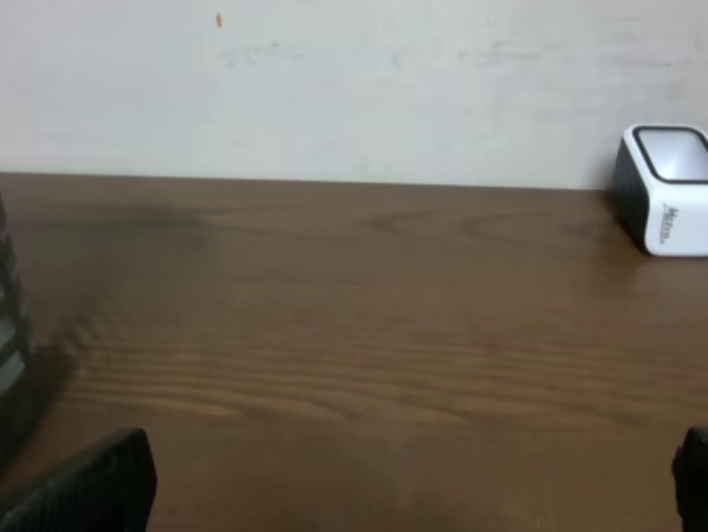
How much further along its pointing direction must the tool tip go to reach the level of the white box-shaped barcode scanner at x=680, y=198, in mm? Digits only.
370

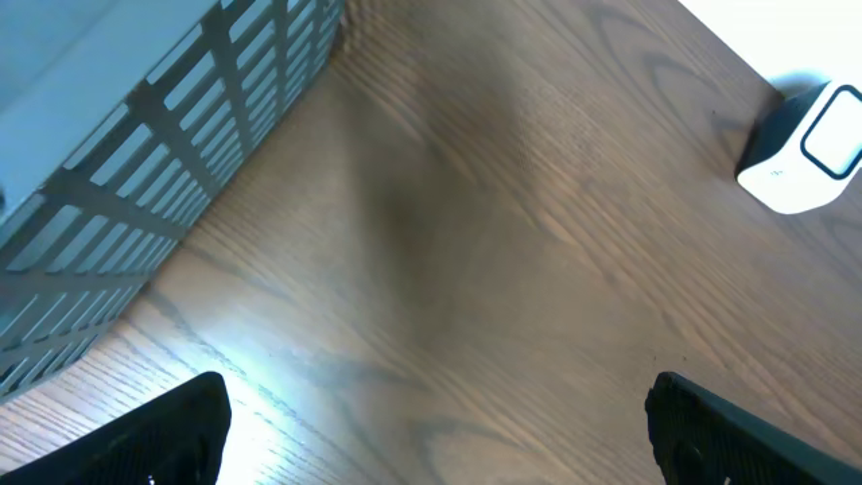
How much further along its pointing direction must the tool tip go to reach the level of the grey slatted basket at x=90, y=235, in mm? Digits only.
95

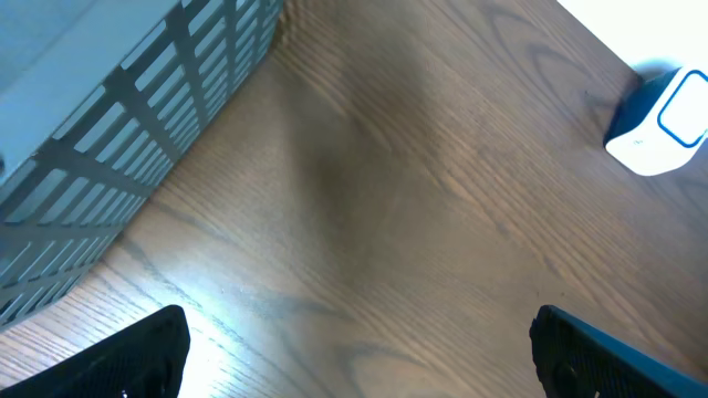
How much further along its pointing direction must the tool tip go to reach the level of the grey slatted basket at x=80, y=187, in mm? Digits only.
98

